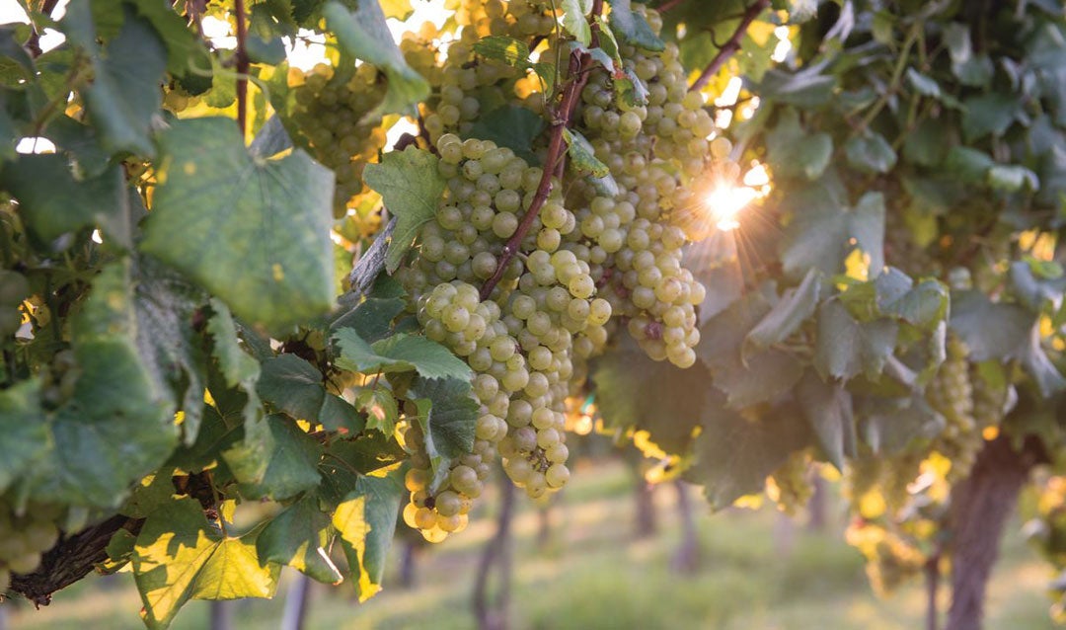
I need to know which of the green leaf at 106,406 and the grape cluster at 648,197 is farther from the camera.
The grape cluster
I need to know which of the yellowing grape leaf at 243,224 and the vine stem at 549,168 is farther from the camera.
The vine stem
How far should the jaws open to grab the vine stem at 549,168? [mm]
About 6 mm
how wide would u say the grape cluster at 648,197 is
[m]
About 0.071 m
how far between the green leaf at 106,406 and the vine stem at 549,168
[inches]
About 10.2 in
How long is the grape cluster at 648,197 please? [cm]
About 19.9 cm
